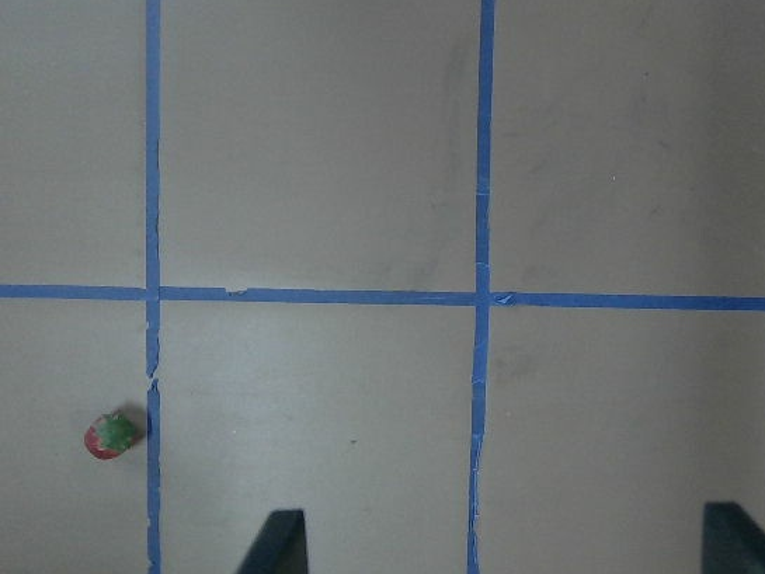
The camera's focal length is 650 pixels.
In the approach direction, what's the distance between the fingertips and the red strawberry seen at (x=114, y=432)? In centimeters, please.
29.3
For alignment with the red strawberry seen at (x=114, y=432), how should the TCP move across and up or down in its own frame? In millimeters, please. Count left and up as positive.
(255, -77)
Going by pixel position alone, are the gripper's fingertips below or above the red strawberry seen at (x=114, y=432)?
below
